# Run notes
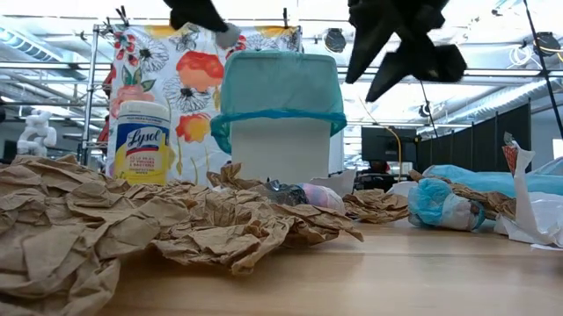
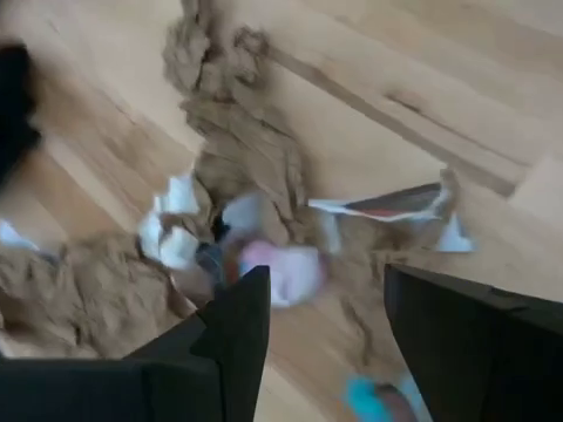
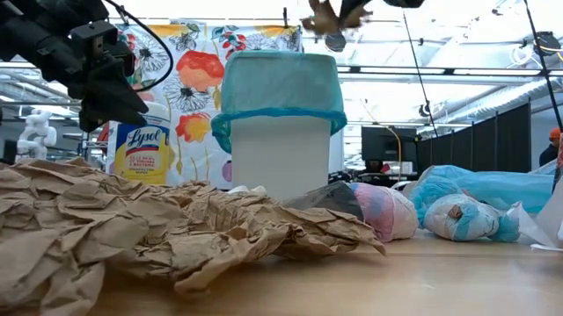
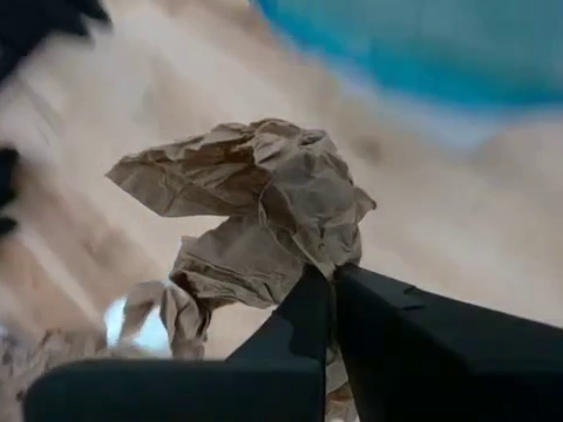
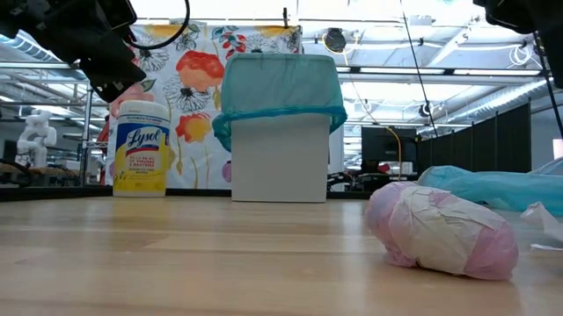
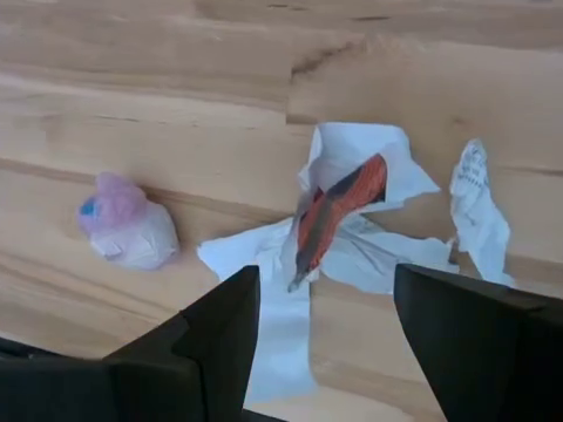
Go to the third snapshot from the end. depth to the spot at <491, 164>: 0.362 meters.
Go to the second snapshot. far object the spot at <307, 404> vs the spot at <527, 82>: The spot at <307, 404>.
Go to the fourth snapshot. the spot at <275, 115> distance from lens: 0.413 meters.
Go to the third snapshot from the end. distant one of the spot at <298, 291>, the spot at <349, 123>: The spot at <349, 123>.
